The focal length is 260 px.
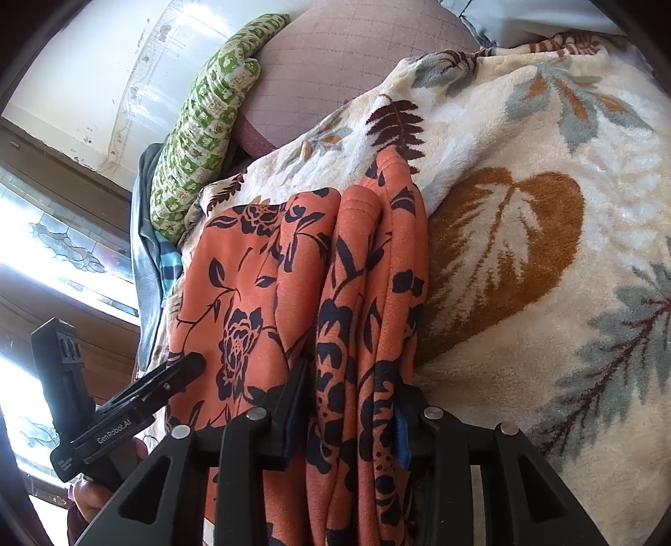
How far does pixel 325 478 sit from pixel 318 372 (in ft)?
0.142

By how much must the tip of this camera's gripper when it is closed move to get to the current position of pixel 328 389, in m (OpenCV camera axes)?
(-0.005, -0.002, -0.037)

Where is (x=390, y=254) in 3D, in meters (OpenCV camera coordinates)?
(0.021, -0.017, 0.105)

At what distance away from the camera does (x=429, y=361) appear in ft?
0.441

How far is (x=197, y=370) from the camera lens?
0.167m

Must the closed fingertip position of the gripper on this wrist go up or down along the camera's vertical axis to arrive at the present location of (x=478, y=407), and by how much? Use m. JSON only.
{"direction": "down", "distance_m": 0.019}

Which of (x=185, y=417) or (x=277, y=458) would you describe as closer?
(x=277, y=458)

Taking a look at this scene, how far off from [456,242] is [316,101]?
385 millimetres

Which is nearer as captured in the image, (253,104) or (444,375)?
(444,375)

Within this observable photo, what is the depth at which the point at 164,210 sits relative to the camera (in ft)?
1.646

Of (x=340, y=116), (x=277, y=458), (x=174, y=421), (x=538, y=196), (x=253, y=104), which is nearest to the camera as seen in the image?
(x=277, y=458)

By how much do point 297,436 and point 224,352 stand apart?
0.116m

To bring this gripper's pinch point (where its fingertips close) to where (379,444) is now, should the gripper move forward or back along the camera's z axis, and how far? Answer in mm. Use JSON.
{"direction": "back", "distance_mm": 48}

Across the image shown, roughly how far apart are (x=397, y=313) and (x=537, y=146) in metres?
0.173

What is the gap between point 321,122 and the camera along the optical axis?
1.016 feet

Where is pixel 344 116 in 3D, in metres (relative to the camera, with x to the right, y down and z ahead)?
(0.005, -0.239, 0.284)

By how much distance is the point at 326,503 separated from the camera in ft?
0.255

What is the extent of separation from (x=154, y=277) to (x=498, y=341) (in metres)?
0.733

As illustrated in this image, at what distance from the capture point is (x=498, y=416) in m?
0.098

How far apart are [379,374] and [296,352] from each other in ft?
0.134

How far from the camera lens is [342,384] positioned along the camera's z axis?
0.303ft

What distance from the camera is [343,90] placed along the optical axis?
32.8 cm

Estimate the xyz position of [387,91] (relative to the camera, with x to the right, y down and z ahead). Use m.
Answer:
(0.047, -0.204, 0.195)

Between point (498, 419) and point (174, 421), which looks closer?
point (498, 419)

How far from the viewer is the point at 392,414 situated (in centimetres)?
8.6

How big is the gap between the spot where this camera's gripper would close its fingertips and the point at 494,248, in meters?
0.112

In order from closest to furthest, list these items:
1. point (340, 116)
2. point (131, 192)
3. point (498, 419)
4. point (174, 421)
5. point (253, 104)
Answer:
point (498, 419) → point (174, 421) → point (340, 116) → point (253, 104) → point (131, 192)
